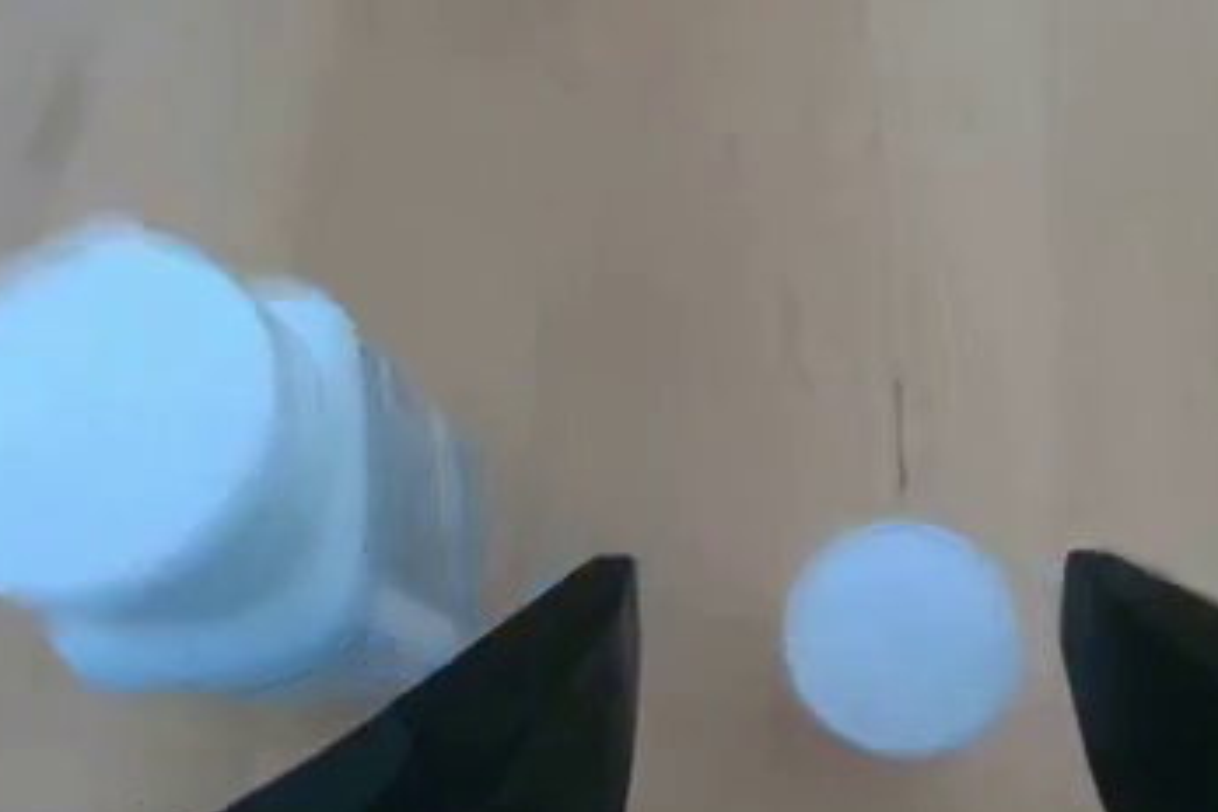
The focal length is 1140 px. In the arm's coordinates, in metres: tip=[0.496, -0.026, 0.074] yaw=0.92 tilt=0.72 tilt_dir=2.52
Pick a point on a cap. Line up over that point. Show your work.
Cap: pixel (904, 638)
Where the gripper would land: (859, 647)
Offset right in the picture ~ 0.006 m
Offset up in the picture ~ 0.001 m
Picture right, in the arm's axes = (cos(yaw), sin(yaw)) = (cos(0.92), sin(0.92)) = (0.606, 0.796)
Picture up, in the arm's axes = (-sin(yaw), cos(yaw)) = (-0.796, 0.606)
Move = offset right * picture right + offset up * picture up = 0.006 * (0.606, 0.796) + 0.001 * (-0.796, 0.606) = (0.003, 0.005) m
New position = tip + move = (0.496, -0.026) + (0.003, 0.005) = (0.499, -0.021) m
Length of the move = sqrt(0.003**2 + 0.005**2) = 0.006 m
Lined up before moving (within 0.02 m)? 0.006 < 0.02, so yes
